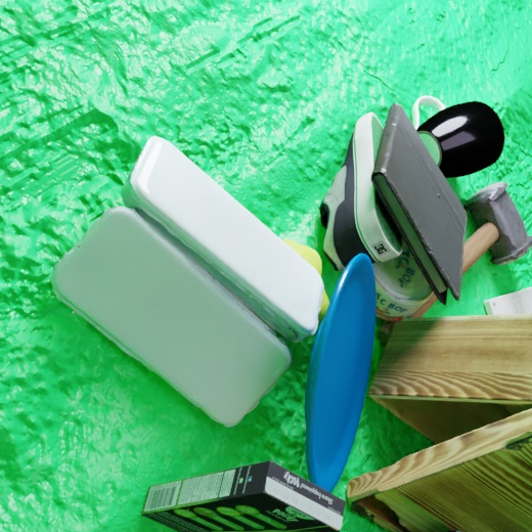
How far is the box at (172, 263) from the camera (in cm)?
78.6
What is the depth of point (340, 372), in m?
0.85
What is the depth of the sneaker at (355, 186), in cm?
99.3
